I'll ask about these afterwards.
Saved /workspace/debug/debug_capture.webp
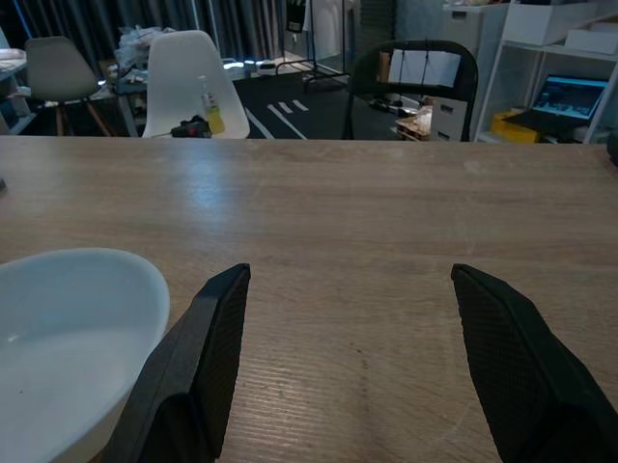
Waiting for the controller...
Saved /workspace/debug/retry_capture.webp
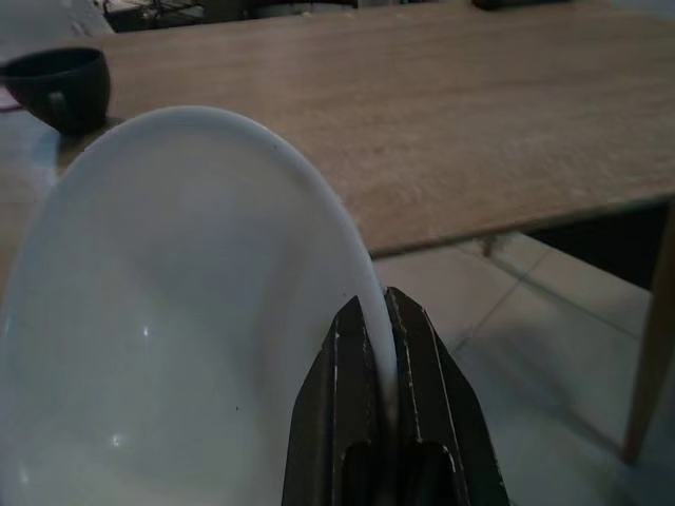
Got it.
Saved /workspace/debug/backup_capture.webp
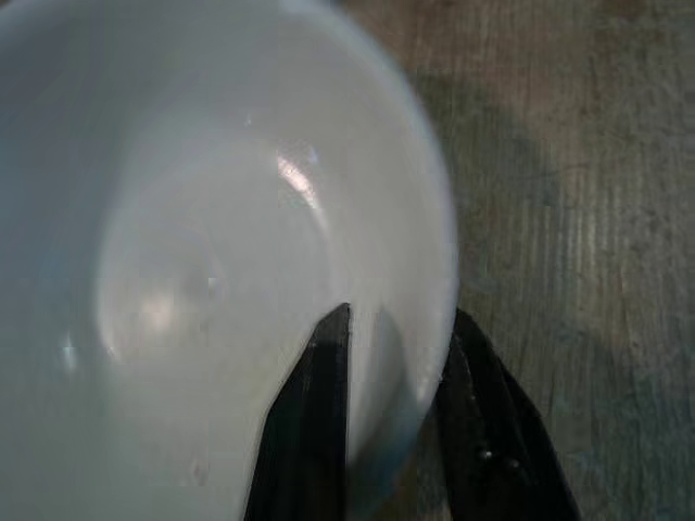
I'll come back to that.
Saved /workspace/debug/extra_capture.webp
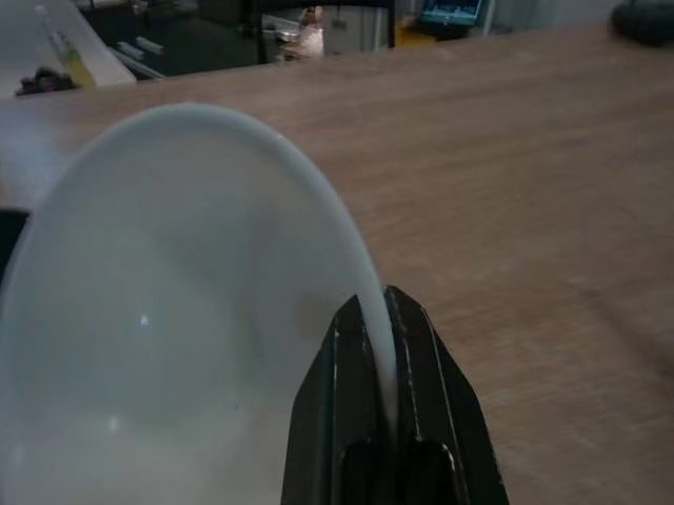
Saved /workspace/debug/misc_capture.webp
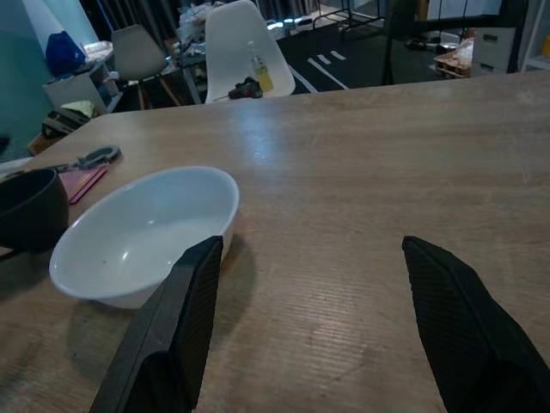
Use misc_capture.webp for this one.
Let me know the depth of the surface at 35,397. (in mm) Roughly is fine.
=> The depth is 241 millimetres.
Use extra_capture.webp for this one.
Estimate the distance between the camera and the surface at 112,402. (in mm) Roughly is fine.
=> 144 millimetres.
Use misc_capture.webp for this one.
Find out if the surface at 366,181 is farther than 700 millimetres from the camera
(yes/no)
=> No
